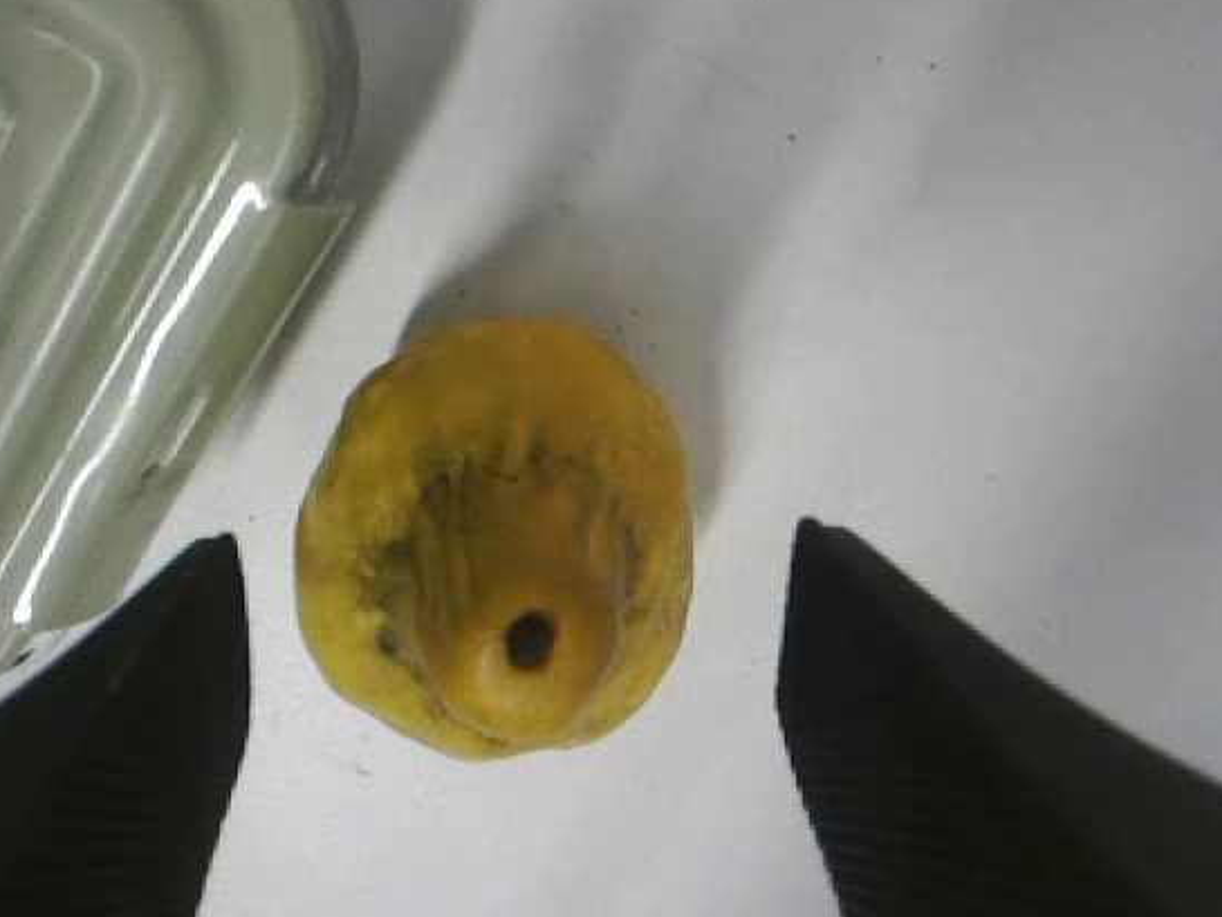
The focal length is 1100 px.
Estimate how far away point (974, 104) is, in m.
0.19
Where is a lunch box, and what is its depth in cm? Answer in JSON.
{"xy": [5, 214], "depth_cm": 15.2}
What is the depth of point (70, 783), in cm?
7.6
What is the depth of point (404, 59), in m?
0.20
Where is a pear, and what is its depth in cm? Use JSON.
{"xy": [498, 528], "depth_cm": 13.7}
